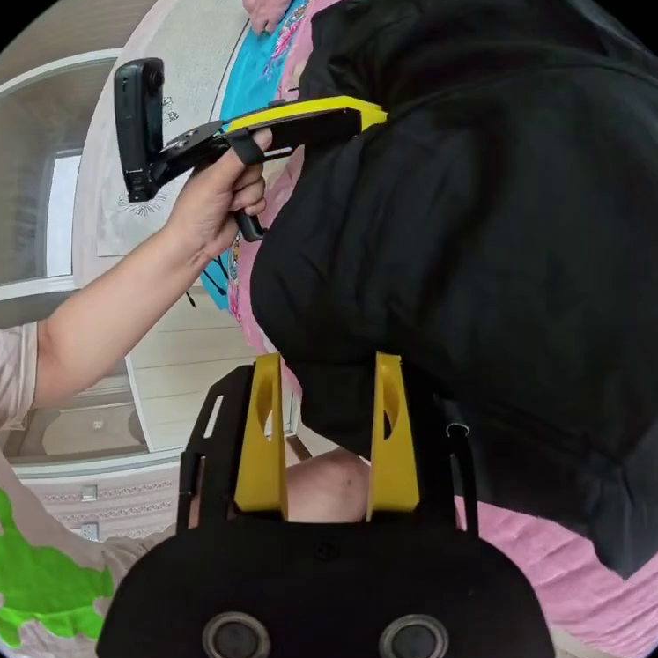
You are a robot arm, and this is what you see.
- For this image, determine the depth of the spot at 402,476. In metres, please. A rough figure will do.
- 0.06 metres
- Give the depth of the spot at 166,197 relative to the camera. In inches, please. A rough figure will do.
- 29 inches
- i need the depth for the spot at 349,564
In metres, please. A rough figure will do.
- 0.04 metres
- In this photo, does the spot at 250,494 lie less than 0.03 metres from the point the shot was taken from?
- no
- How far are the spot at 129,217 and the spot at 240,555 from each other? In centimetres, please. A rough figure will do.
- 109 centimetres
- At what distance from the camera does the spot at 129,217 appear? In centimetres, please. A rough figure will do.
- 70 centimetres
